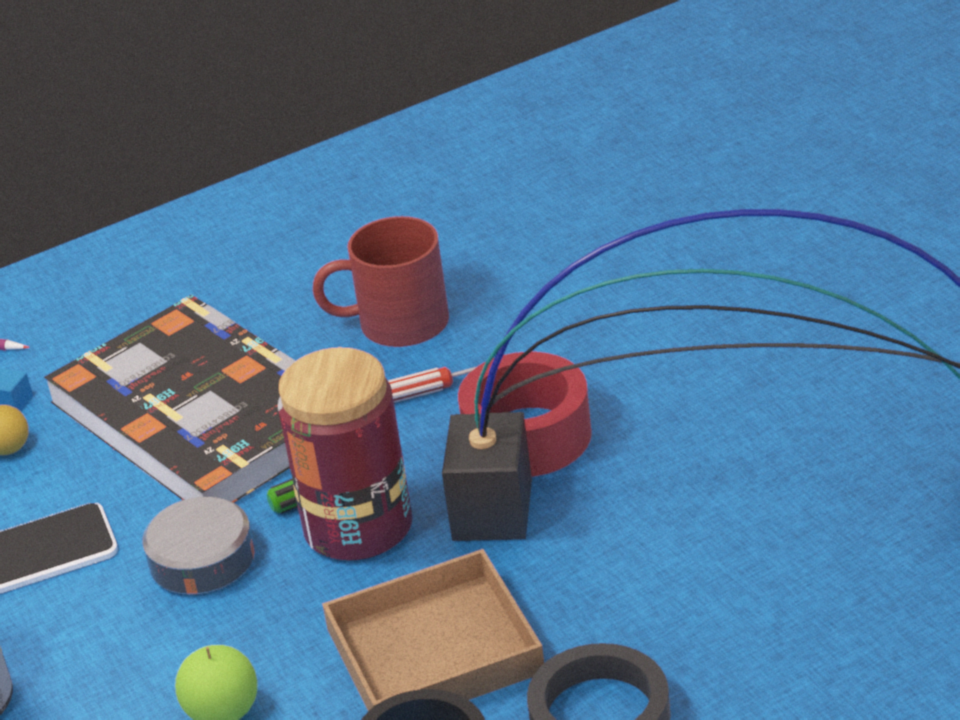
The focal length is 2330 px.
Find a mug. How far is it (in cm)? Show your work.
Location: (392, 282)
Opposite edges: (313, 293), (443, 275)
Size in pixels = √((443 − 313)² + (293 − 275)²) = 131 px
Physical size ≈ 11.6 cm
Depth = focal length × physical size ÷ size in pixels = 2330 × 11.6 ÷ 131 = 206.3 cm
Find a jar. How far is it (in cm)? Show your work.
Location: (344, 453)
Opposite edges: (324, 349), (366, 558)
Size in pixels = √((366 − 324)² + (558 − 349)²) = 213 px
Physical size ≈ 16.8 cm
Depth = focal length × physical size ÷ size in pixels = 2330 × 16.8 ÷ 213 = 183.8 cm
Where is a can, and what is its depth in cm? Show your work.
Location: (198, 545)
Opposite edges: (146, 558), (250, 532)
Size in pixels = √((250 − 146)² + (558 − 532)²) = 107 px
Physical size ≈ 8.3 cm
Depth = focal length × physical size ÷ size in pixels = 2330 × 8.3 ÷ 107 = 180.7 cm
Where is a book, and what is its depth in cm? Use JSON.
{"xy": [183, 401], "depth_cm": 197.8}
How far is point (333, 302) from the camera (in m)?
2.122
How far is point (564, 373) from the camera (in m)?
1.920
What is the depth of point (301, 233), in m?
2.220
